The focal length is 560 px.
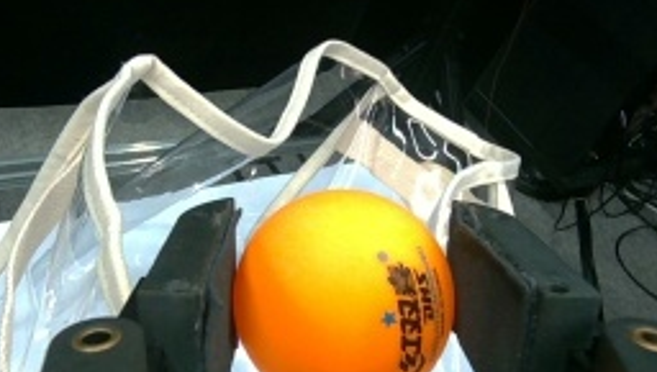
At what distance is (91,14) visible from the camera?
3.723 feet

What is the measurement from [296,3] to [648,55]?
0.83m

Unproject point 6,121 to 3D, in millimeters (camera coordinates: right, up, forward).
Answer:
(-718, 143, 1208)

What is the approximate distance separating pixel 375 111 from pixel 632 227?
5.078 ft

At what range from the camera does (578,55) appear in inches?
56.50

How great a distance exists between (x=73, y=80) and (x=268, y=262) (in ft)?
4.25

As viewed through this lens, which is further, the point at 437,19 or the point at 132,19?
the point at 437,19

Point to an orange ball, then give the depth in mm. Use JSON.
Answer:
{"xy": [340, 298], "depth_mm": 80}

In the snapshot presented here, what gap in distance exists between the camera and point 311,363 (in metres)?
0.08

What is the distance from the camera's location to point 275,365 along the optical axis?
0.269ft

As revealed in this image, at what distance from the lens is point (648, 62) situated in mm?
1354

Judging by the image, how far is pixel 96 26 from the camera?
45.66 inches

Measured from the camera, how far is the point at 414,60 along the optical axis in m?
1.45

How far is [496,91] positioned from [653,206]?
0.62 meters

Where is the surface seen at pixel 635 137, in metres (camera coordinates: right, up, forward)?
(0.907, 0.142, 1.709)

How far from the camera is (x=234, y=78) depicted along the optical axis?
4.768 feet

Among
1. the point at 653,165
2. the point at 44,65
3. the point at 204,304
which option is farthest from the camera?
the point at 653,165

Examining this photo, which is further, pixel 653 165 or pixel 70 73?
pixel 653 165
